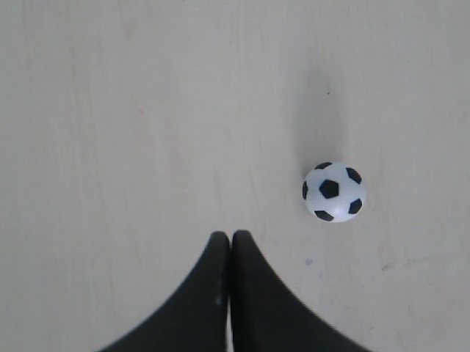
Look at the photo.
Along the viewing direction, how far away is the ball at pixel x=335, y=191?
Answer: 0.197 m
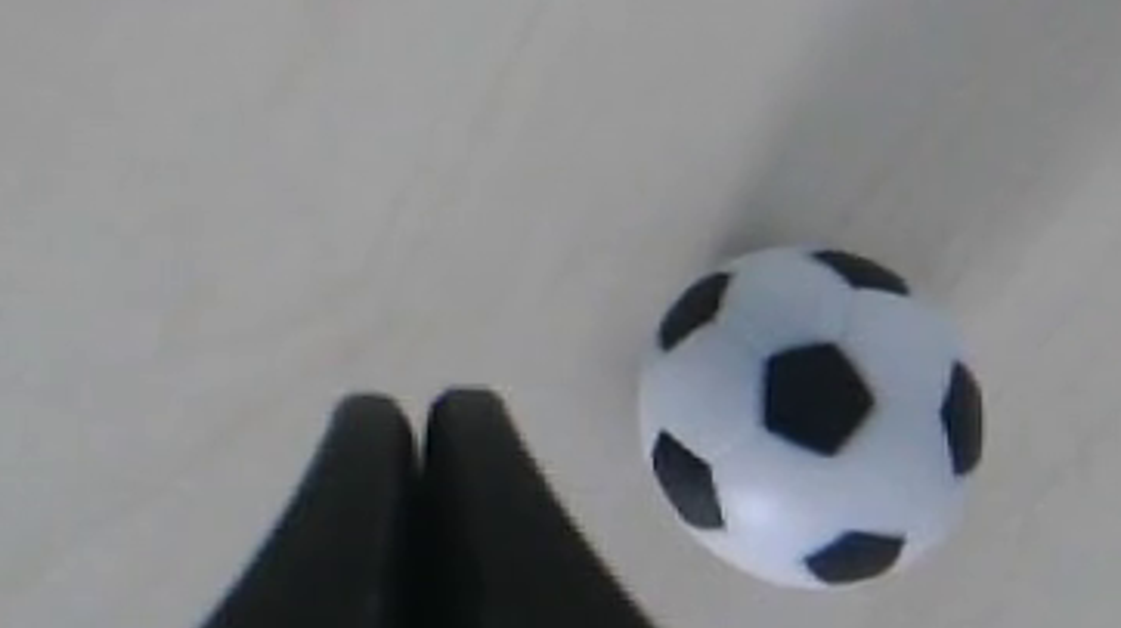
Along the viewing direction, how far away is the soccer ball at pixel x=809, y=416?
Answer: 0.149 m
